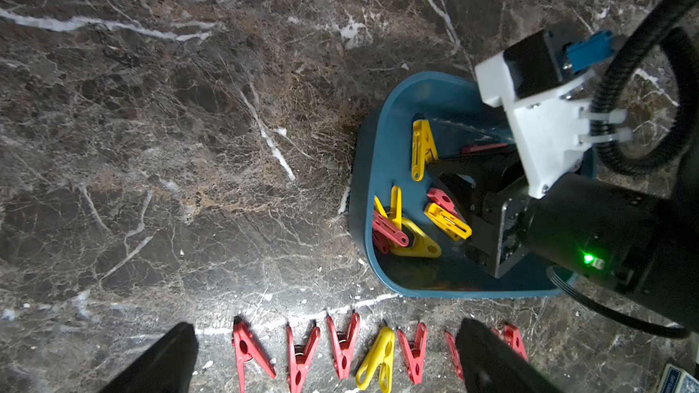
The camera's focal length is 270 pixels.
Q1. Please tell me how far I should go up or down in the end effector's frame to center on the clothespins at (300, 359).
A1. 15.9 cm down

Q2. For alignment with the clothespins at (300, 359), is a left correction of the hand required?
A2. yep

